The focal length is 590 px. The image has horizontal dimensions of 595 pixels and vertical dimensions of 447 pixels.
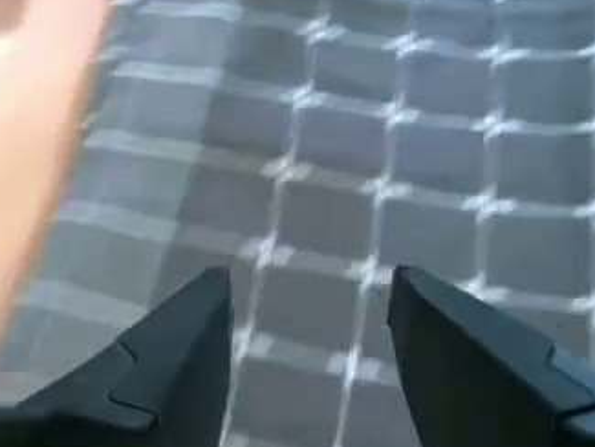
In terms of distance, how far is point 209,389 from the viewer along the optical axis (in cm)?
8.2

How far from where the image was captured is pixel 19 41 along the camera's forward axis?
0.235 m

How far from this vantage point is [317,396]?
188mm

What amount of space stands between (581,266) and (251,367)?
111mm

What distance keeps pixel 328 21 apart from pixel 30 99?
12.4 centimetres

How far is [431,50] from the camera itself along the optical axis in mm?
230

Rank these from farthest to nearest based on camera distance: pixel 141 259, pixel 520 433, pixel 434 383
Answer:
1. pixel 141 259
2. pixel 434 383
3. pixel 520 433

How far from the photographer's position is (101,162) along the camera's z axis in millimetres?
216

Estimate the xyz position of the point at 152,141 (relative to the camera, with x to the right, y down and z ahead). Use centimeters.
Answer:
(-5.5, -3.1, 21.8)

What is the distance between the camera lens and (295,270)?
0.201 meters

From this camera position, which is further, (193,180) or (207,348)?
(193,180)

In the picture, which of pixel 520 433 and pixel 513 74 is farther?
pixel 513 74

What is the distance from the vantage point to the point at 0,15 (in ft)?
0.788

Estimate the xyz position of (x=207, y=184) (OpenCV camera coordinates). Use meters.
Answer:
(-0.033, -0.014, 0.212)

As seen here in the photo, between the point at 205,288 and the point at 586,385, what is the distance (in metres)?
0.053

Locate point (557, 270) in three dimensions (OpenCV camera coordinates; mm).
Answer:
(83, 15, 201)

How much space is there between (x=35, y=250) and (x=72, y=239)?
14 mm

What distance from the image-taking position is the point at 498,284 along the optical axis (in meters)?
0.200

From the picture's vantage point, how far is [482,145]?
21.7cm

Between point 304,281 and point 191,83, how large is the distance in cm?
9.0

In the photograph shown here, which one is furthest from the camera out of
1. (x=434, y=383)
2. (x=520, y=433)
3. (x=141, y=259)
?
(x=141, y=259)

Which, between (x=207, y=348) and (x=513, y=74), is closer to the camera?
(x=207, y=348)

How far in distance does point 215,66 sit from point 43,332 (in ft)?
0.385
